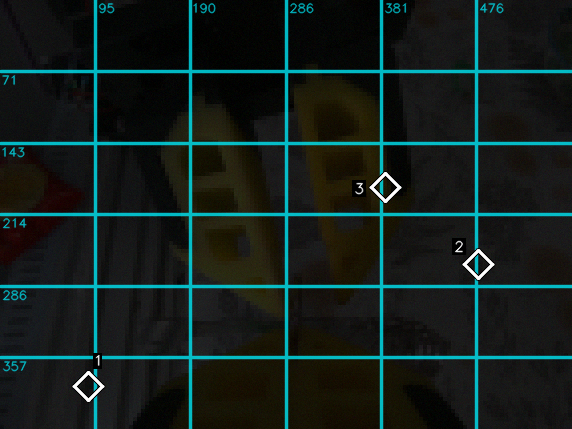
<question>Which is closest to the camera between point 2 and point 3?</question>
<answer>point 3</answer>
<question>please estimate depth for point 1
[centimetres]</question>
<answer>26.5 cm</answer>
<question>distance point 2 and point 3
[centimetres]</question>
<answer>25.0 cm</answer>
